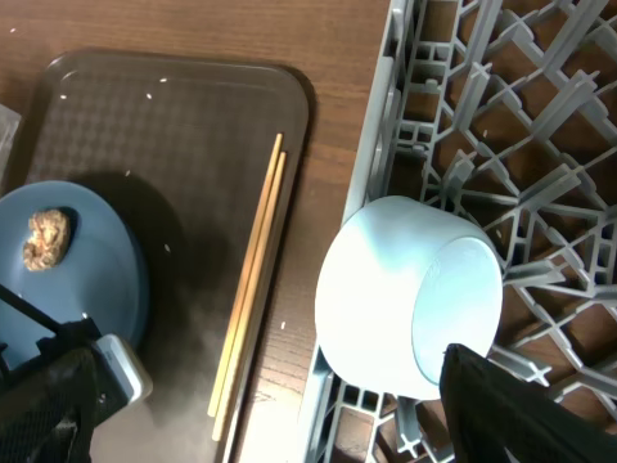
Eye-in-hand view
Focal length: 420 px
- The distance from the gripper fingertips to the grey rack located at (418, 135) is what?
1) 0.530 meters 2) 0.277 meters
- 2
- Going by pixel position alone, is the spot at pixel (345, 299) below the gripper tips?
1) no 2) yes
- 1
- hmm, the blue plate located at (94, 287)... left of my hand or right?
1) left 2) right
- 1
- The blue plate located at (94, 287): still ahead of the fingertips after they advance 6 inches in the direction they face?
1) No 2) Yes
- 2
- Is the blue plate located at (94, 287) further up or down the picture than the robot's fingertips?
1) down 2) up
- 2
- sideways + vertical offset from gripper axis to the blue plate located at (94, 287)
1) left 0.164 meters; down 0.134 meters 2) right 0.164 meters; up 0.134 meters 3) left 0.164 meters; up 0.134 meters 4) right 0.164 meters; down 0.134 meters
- 1
